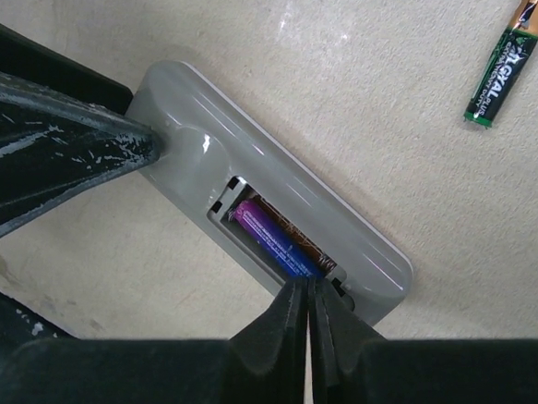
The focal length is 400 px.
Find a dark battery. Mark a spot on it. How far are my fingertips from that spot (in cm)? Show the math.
Where the fingertips would meet: at (308, 281), depth: about 14.8 cm
Dark battery: at (517, 42), depth: about 12.1 cm
Ahead = object depth - fingertip depth = 12.1 - 14.8 = -2.7 cm
Right of the fingertips: about 6.4 cm
Down from the fingertips: about -7.7 cm
Distance = sqrt(ahead^2 + right^2 + down^2) = sqrt((-2.7)^2 + 6.4^2 + (-7.7)^2) = 10.4 cm
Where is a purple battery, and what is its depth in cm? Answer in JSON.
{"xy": [250, 215], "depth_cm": 15.2}
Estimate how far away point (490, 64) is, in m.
0.126
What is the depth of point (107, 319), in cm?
22.7
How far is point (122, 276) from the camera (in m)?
0.213
